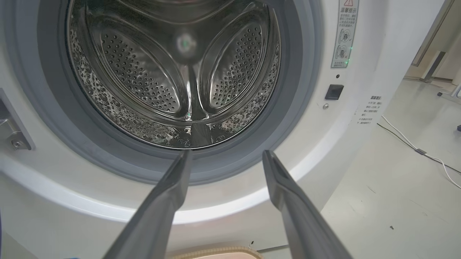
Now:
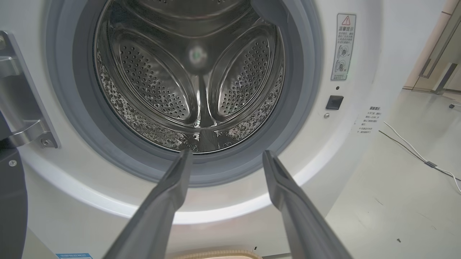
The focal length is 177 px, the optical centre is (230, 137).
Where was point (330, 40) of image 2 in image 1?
[331, 22]
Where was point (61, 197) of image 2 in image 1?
[42, 202]
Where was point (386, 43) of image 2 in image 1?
[391, 26]
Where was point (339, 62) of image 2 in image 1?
[340, 48]
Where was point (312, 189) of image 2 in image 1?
[309, 183]
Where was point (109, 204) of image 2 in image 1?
[95, 207]
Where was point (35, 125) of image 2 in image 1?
[3, 125]
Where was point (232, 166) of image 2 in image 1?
[227, 162]
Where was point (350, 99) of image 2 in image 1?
[350, 89]
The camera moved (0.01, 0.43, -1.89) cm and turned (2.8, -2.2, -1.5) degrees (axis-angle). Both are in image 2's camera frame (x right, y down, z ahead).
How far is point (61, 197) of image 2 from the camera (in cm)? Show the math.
Same point in image 1: (42, 202)
Lens distortion: too large to triangulate
Depth: about 25.2 cm
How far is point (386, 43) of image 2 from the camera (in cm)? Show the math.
Same point in image 1: (391, 26)
Lens distortion: too large to triangulate
Depth: about 19.1 cm
